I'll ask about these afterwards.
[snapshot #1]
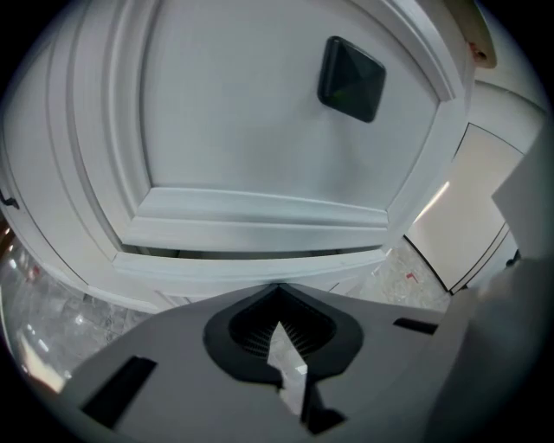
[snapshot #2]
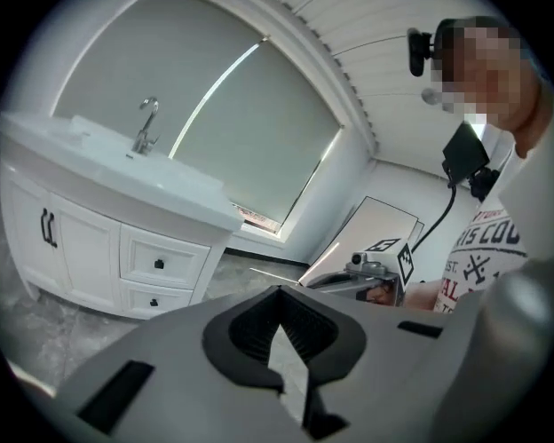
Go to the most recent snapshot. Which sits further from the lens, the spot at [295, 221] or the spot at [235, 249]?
The spot at [295, 221] is the more distant one.
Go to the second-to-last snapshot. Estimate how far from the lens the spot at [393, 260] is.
It's roughly 82.6 cm from the lens.
